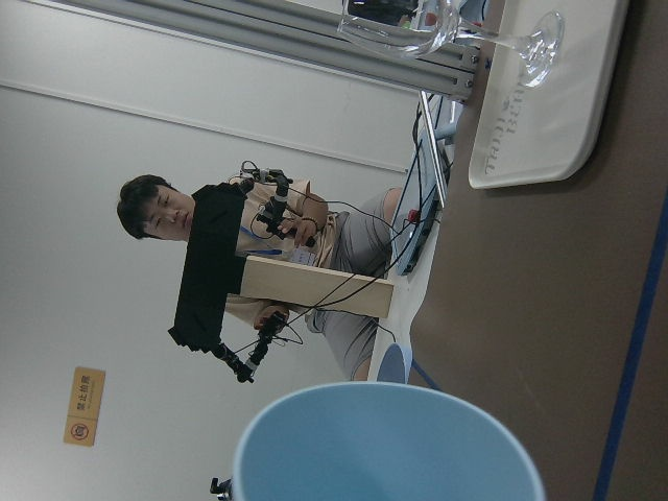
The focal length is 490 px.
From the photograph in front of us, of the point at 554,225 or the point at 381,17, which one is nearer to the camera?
the point at 554,225

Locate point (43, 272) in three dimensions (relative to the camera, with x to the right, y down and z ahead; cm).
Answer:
(-146.0, 9.9, 243.0)

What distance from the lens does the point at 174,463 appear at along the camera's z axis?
8.372 ft

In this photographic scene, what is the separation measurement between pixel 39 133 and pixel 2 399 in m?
1.35

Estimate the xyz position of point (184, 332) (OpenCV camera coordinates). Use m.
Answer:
(-0.385, 0.203, 1.244)

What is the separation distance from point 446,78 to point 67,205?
2332mm

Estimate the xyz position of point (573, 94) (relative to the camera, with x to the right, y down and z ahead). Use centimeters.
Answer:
(19.5, -13.0, 39.5)

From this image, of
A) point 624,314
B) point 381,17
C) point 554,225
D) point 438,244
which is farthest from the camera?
point 438,244

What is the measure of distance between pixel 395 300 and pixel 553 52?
2.804ft

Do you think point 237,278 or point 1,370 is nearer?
point 237,278

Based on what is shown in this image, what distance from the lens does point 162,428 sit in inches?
99.79

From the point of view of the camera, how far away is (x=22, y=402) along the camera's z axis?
8.024 ft

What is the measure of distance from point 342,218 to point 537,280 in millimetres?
1341

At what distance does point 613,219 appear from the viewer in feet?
1.06

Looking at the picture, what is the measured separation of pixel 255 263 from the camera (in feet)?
4.11

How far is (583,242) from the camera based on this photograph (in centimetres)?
34.9

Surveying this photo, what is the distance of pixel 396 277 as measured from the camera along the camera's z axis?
1277mm

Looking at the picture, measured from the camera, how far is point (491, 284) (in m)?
0.48

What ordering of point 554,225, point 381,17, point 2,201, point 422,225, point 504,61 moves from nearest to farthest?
point 554,225 < point 381,17 < point 504,61 < point 422,225 < point 2,201

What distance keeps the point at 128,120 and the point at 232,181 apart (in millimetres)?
1468

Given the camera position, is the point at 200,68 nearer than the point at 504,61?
No

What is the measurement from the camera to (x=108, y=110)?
2443 mm

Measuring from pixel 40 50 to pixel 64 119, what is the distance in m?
0.36
